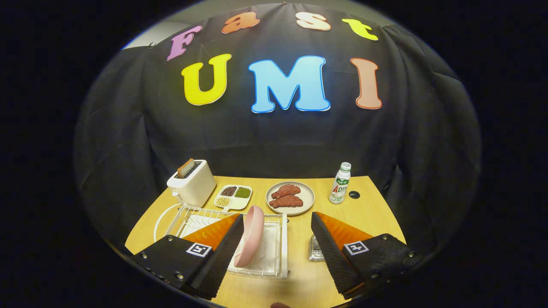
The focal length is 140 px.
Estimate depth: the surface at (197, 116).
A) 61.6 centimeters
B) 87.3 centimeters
A
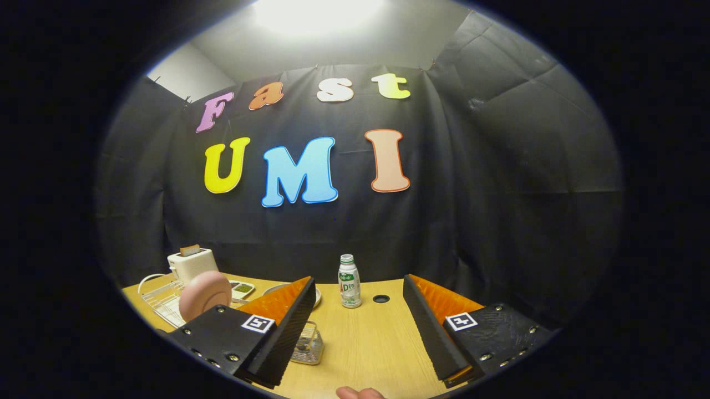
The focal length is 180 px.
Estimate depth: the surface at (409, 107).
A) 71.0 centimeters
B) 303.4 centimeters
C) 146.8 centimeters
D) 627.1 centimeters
A
